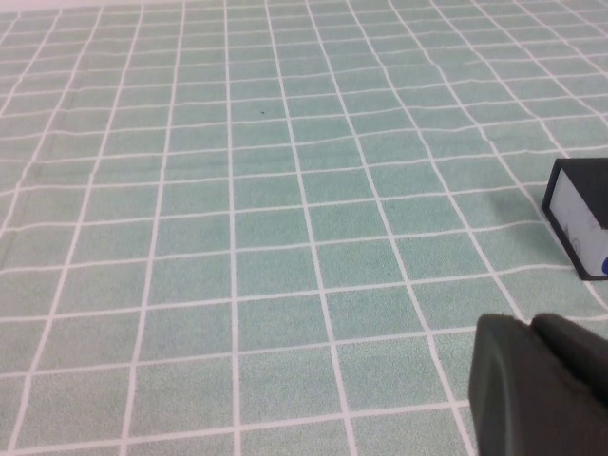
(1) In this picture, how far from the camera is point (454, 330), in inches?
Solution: 11.4 in
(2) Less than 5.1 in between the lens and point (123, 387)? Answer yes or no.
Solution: no
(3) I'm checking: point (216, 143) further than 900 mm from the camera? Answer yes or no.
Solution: no
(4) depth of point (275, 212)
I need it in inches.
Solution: 14.6 in
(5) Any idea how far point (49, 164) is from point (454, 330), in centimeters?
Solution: 31.3 cm
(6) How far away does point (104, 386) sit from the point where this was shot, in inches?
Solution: 10.7 in
